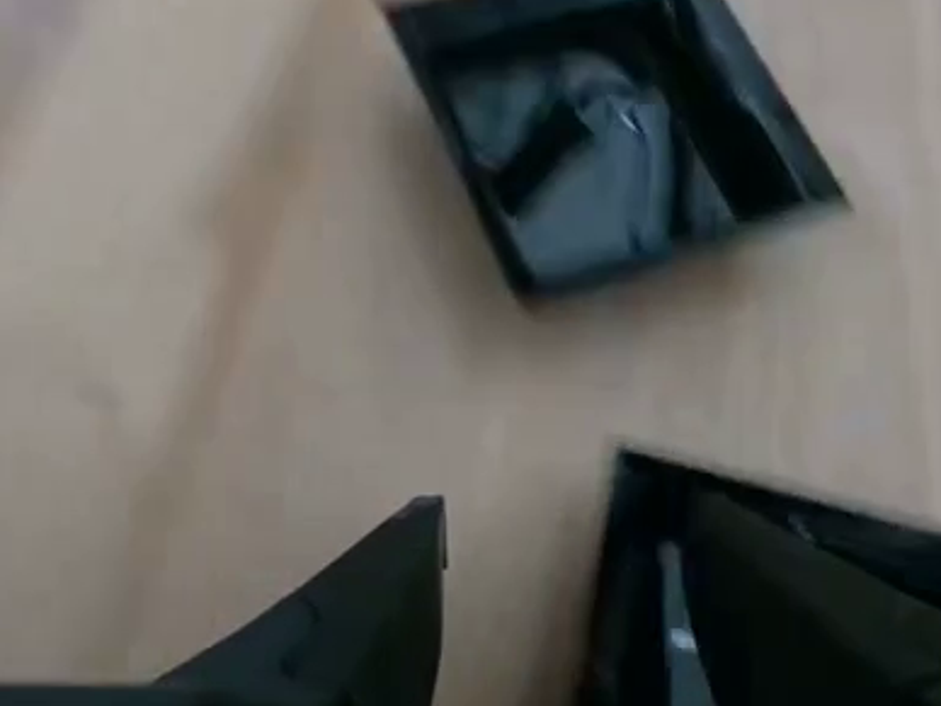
For alignment with the square plate at (x=614, y=122), the direction of travel is right.
The axial distance from the jaws to the square plate at (x=614, y=122) is 0.055 meters.
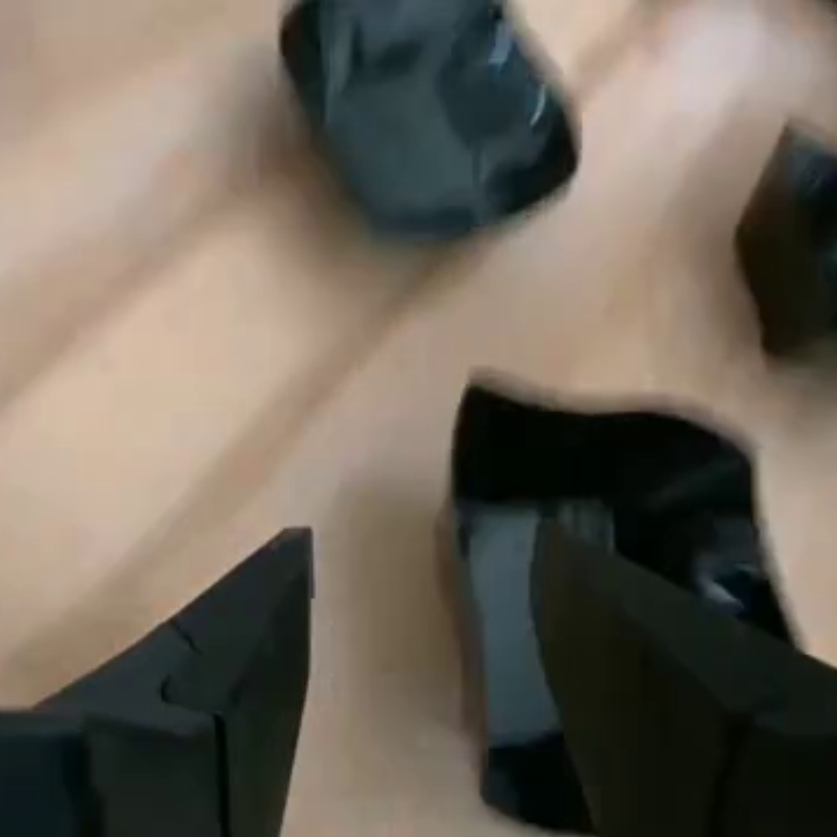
For alignment with the black plate at (x=620, y=501), the direction of travel is right.
The axial distance from the jaws to the black plate at (x=620, y=501) is 0.051 meters.
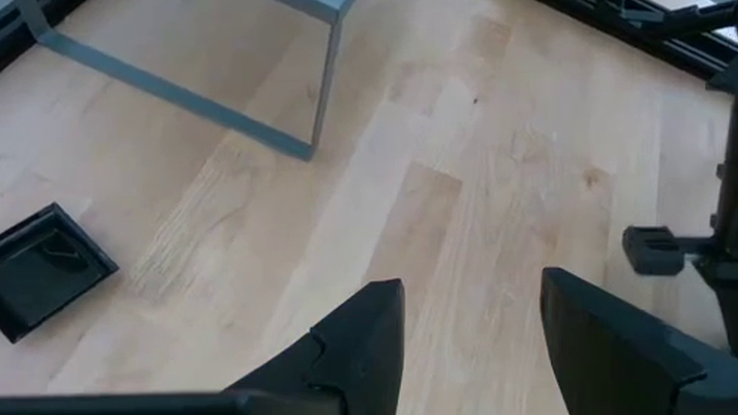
For alignment with the square plate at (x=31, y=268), the direction of travel is left.
The axial distance from the jaws to the square plate is 0.157 meters.
